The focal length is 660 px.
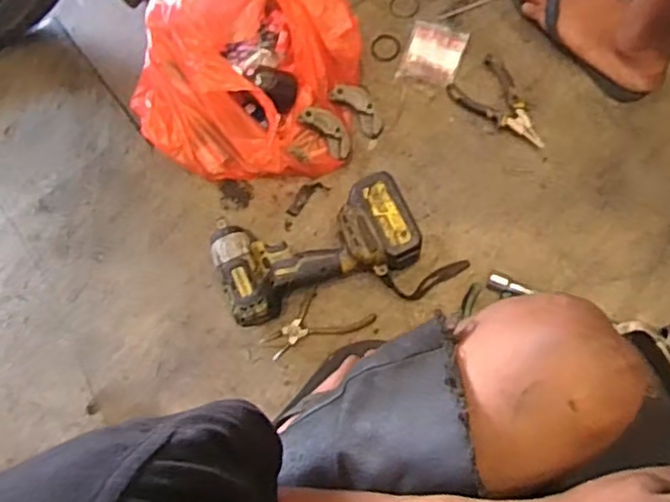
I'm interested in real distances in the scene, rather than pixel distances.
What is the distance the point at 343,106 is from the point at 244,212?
208mm

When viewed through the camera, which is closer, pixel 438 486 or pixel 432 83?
pixel 438 486

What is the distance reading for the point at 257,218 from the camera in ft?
3.014

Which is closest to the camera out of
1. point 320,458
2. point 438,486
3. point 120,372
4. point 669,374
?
point 438,486

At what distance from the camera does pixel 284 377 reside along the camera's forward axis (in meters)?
0.866

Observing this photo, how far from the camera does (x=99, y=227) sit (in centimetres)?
93.5

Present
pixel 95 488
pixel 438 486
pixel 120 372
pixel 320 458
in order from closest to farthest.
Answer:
1. pixel 95 488
2. pixel 438 486
3. pixel 320 458
4. pixel 120 372

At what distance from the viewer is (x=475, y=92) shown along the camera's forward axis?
93.8 centimetres

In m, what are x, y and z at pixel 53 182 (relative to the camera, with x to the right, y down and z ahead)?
(-0.408, -0.099, 0.948)

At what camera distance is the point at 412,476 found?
0.442 meters

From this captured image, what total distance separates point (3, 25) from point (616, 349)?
36.98 inches

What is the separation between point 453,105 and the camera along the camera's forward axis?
0.941 m

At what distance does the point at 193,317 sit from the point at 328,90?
14.69 inches

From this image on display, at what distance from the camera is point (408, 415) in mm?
462

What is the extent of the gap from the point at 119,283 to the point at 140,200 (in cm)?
12.1

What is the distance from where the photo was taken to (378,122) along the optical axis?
94.0 centimetres

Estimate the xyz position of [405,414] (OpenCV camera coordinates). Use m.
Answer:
(0.050, 0.116, 0.464)

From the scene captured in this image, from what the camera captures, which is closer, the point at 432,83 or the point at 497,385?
the point at 497,385

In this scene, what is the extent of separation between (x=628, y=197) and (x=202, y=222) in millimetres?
591

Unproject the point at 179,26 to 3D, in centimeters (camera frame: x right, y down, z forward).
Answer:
(-20.2, -29.2, 85.3)

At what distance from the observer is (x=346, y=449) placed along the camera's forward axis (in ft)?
1.549

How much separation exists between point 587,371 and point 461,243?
0.470m

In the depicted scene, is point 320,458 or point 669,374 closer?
point 320,458
